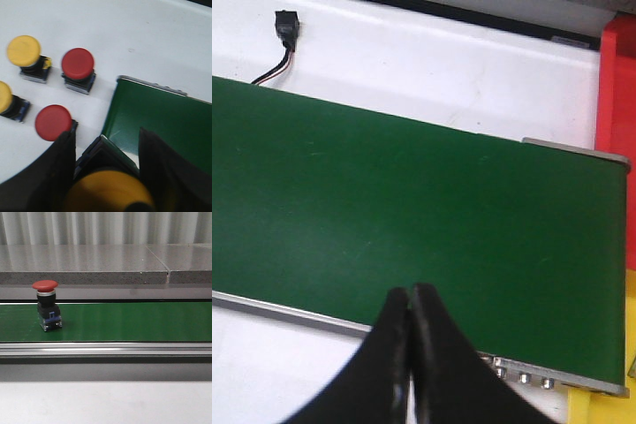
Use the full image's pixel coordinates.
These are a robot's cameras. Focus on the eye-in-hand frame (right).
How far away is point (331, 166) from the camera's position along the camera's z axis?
294mm

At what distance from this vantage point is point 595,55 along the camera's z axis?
443 millimetres

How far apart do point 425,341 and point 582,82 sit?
404 mm

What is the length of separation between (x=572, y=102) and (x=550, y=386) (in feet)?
0.871

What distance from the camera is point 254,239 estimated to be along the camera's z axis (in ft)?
0.888

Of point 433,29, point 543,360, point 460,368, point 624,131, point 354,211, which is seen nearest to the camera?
point 460,368

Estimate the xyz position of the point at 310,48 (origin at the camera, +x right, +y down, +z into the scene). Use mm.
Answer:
(-110, -159, 418)

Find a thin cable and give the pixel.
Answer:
(286, 27)

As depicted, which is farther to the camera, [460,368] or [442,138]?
[442,138]

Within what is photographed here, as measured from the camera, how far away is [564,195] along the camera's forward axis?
11.80 inches

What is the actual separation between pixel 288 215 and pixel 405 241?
0.077 m

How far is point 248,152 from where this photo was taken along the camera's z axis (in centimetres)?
29.3

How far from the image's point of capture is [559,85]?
424mm

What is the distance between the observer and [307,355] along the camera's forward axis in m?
0.312

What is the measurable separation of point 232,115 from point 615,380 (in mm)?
298

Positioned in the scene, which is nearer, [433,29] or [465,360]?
[465,360]

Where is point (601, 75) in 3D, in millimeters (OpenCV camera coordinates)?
(158, -122, 395)

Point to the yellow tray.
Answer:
(606, 398)

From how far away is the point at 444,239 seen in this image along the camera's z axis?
281 mm
